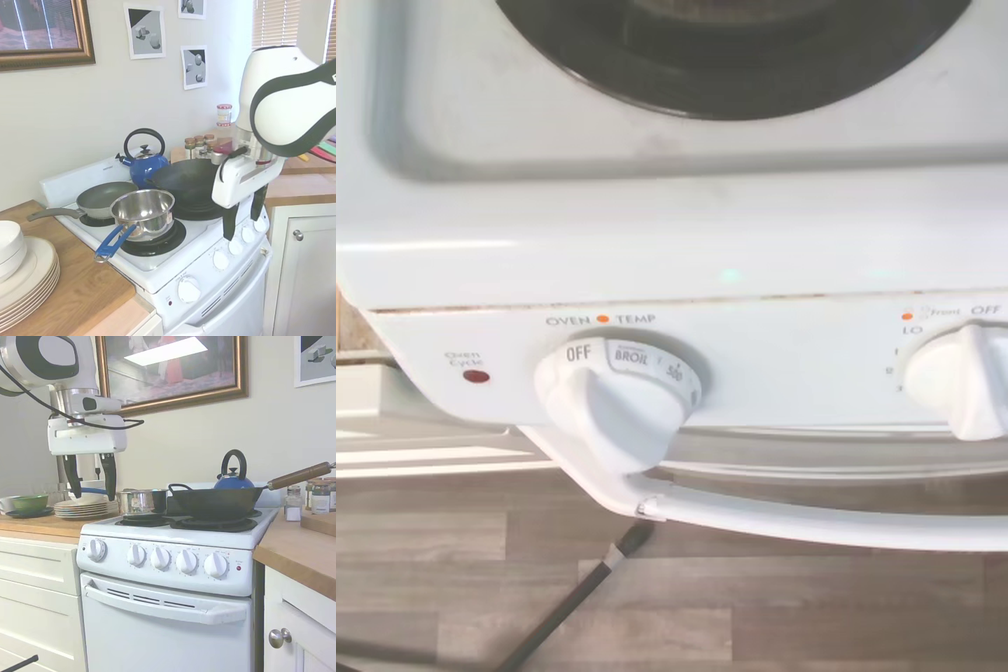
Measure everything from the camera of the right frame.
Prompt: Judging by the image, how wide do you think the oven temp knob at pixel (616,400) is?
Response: Approximately 5.4 cm

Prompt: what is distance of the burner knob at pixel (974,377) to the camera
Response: Approximately 28.4 cm

